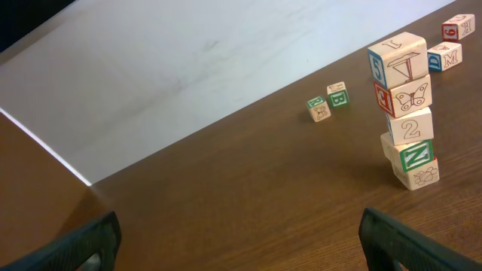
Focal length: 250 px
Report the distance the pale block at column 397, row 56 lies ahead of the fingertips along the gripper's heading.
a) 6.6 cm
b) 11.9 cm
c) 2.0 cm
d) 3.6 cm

b

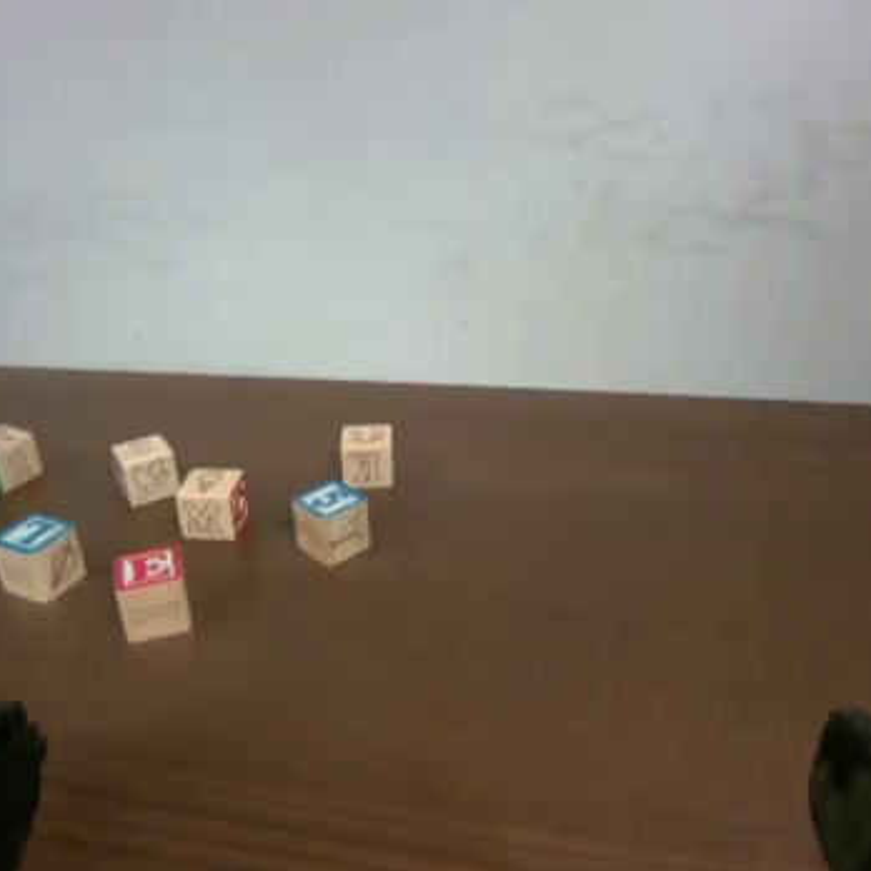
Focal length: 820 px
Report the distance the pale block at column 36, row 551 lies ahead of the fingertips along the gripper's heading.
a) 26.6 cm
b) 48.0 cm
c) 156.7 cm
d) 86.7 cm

a

